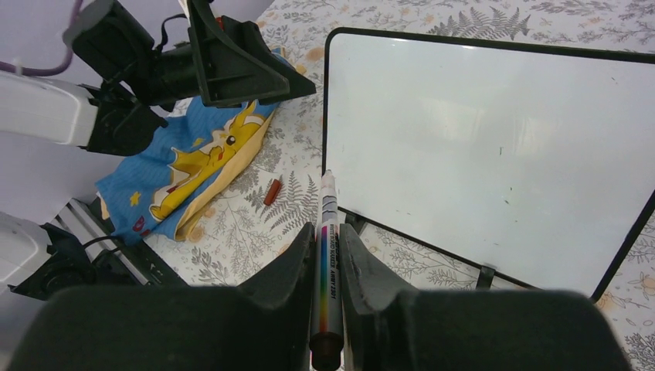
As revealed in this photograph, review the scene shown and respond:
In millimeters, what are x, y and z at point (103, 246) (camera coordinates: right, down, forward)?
(-392, 98, 569)

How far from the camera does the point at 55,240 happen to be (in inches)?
16.22

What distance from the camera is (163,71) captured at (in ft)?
1.191

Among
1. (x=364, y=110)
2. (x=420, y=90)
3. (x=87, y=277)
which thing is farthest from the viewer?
(x=87, y=277)

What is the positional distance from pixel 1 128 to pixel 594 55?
500mm

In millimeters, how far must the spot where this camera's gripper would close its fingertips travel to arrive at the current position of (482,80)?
216

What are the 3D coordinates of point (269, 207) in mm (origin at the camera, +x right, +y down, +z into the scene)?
(-93, 27, 503)

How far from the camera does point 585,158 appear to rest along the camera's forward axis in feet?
0.861

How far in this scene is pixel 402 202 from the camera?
14.53 inches

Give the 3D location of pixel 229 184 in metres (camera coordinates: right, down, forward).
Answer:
(-0.168, -0.008, 0.554)

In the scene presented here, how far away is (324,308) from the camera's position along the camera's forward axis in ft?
0.321

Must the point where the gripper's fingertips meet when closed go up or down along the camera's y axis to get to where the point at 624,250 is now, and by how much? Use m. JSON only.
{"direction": "down", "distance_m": 0.031}

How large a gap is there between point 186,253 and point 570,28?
2.175ft

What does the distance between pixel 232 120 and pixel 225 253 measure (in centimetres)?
25.4

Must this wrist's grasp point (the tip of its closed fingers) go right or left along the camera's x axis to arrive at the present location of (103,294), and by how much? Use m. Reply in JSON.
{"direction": "left", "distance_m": 0.023}

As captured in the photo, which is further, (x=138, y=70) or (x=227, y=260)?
(x=227, y=260)

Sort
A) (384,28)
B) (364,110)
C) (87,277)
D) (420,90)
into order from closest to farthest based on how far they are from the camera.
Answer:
1. (420,90)
2. (364,110)
3. (87,277)
4. (384,28)

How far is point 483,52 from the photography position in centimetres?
27.3

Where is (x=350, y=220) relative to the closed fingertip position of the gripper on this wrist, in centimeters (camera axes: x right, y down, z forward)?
(2.4, 2.0, 25.6)

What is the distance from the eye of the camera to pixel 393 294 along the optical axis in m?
0.073

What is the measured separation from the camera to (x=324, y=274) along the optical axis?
110mm

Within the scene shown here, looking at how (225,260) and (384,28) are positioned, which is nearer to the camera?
(225,260)

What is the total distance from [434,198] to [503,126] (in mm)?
96

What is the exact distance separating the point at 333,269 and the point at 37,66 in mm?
714

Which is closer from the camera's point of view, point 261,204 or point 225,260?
point 225,260

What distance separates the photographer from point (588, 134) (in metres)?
0.255

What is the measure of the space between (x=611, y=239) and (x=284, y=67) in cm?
35.7
